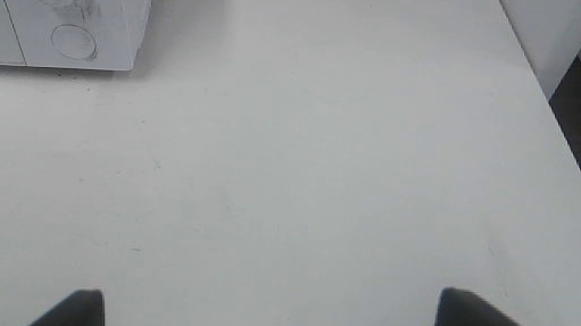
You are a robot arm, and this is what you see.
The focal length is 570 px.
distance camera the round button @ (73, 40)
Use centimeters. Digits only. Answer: 48.1
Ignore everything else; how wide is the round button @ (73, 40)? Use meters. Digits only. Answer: 0.036
